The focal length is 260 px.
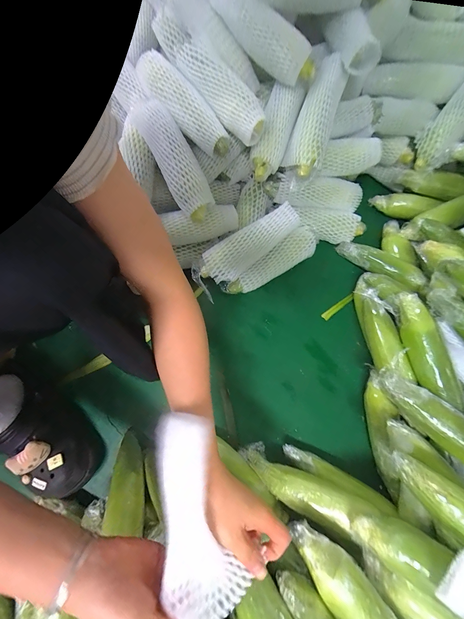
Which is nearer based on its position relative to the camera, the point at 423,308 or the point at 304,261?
the point at 423,308

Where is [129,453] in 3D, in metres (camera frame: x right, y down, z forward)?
(-0.173, 0.242, 0.442)

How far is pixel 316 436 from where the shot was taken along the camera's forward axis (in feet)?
1.70

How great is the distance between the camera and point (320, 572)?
0.32 meters

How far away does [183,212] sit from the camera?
1.702ft

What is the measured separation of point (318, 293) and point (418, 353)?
0.754 feet

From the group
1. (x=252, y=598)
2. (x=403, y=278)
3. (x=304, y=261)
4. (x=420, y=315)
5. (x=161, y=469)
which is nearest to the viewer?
(x=161, y=469)

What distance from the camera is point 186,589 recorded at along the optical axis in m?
0.26

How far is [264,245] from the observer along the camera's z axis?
1.774 feet

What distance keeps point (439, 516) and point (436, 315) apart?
11.59 inches

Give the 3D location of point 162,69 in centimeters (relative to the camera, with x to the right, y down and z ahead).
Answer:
(-12.6, -43.7, 47.7)

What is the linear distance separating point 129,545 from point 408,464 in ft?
1.15

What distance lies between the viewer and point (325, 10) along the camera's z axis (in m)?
0.52

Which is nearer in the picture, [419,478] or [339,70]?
[419,478]

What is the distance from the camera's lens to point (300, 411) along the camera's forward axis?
53.0cm

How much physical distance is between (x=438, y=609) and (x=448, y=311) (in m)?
0.39

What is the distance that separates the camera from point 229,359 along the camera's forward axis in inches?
21.43

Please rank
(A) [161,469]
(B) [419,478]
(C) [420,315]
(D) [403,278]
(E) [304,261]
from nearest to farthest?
(A) [161,469], (B) [419,478], (C) [420,315], (D) [403,278], (E) [304,261]

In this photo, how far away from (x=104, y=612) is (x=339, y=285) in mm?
628

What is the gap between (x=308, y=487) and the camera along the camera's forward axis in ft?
1.35

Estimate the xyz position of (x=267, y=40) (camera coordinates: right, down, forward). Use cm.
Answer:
(6.3, -48.0, 46.9)

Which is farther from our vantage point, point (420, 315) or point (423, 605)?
point (420, 315)

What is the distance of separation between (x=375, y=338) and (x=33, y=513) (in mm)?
542
